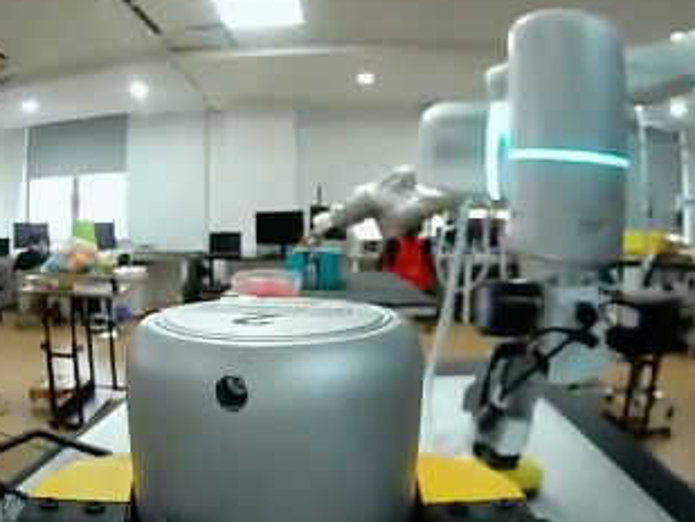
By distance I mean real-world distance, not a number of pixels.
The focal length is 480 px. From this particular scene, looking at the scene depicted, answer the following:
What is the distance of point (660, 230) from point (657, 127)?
1073mm

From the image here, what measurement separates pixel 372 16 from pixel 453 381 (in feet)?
10.85

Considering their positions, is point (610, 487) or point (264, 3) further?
point (264, 3)

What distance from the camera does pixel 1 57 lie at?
305.7 cm

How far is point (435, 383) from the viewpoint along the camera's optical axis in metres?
0.73

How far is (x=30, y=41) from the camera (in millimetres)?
2940

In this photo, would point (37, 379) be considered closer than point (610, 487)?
No

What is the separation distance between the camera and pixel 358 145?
4.89m

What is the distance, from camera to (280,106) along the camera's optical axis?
4825 millimetres

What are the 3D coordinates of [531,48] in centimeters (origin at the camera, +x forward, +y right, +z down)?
(31.1, 14.1, -15.5)

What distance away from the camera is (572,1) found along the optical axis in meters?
2.77

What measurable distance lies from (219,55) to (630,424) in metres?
4.04

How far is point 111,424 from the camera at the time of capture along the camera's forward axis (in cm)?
51.3

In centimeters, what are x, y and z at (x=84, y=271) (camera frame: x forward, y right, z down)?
(209.6, -129.0, 5.5)

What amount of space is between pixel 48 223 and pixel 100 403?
3445mm

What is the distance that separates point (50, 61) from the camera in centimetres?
345.1

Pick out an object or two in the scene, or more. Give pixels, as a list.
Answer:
- probe [275,507]

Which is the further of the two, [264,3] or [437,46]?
[437,46]
